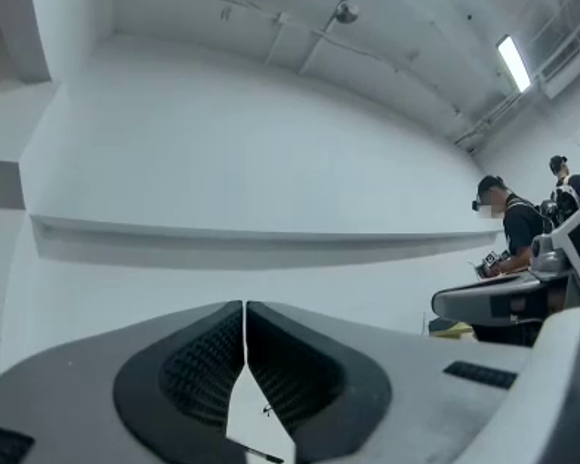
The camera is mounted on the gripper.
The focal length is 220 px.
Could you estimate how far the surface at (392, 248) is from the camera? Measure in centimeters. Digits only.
177.3

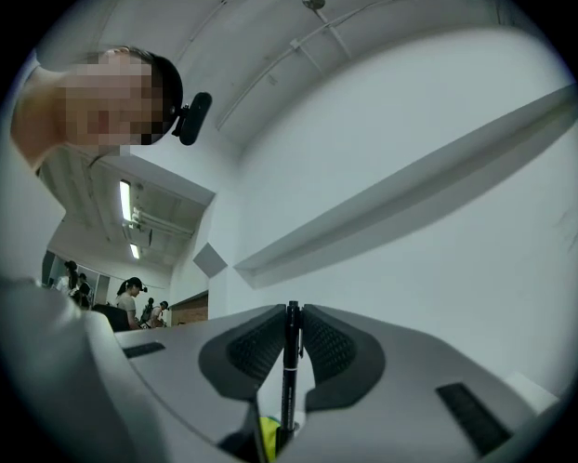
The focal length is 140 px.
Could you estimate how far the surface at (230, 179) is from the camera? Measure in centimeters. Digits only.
141.6

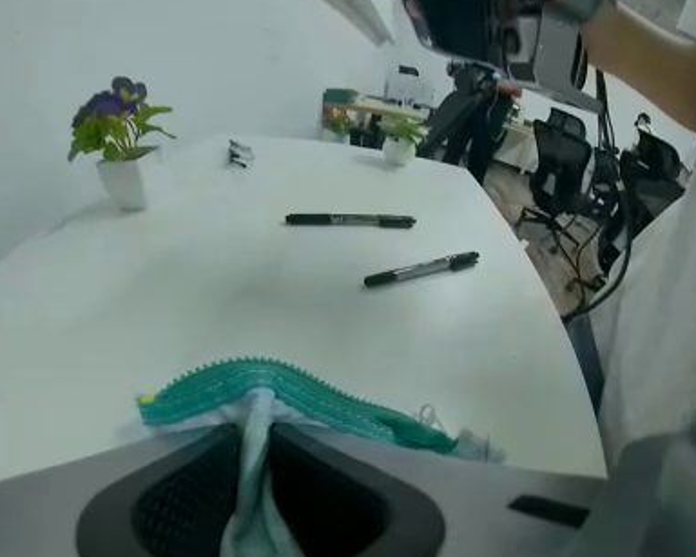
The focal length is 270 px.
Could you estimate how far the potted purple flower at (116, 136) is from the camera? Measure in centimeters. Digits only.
21.8

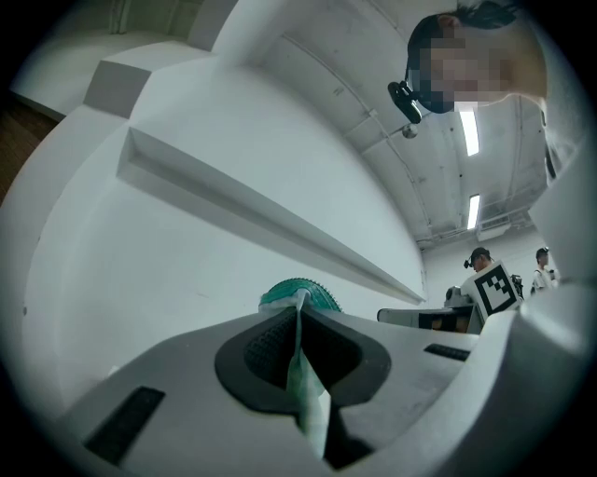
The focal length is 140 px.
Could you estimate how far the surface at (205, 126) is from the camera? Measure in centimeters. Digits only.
47.4

